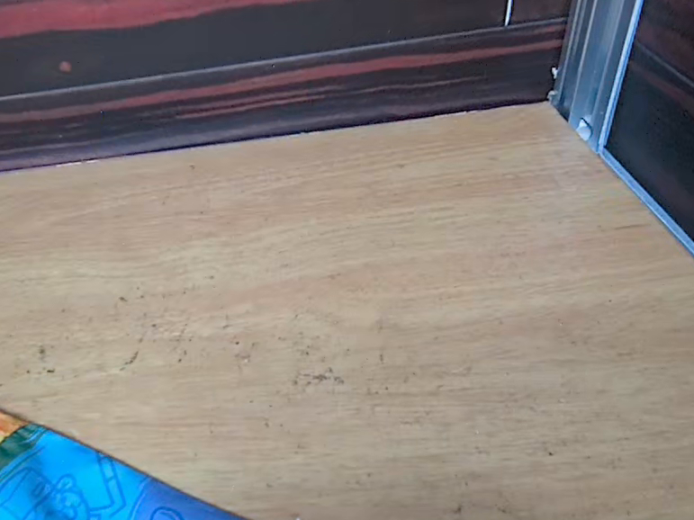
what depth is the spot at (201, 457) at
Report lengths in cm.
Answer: 23.4
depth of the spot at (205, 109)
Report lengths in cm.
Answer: 45.1
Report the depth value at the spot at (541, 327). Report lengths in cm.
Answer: 29.3
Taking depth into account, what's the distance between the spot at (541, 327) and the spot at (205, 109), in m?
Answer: 0.285
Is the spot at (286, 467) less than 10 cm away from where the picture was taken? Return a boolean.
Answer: False
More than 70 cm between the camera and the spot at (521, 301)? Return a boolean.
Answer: False
